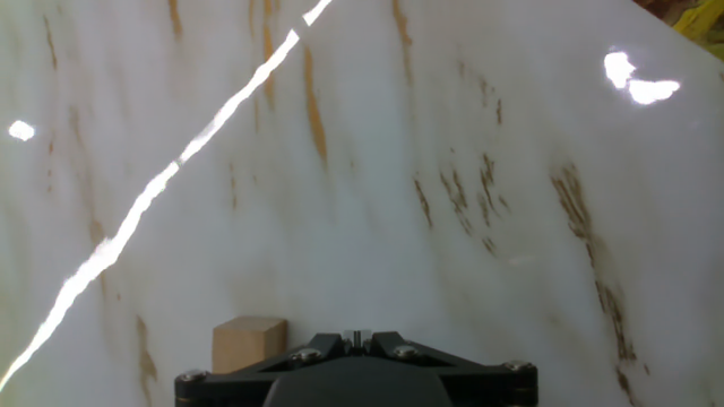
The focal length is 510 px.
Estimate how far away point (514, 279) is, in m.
0.270
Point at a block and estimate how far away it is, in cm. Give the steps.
Position in the image: (250, 338)
Edge pixels: (213, 345), (285, 345)
Span in pixels = 285 − 213 = 72 px
Actual span ≈ 4.0 cm
Distance from the camera = focal length × actual span ÷ span in pixels = 510 × 4.0 ÷ 72 = 28.3 cm
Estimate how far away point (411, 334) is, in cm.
28.0
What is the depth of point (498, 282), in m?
0.272
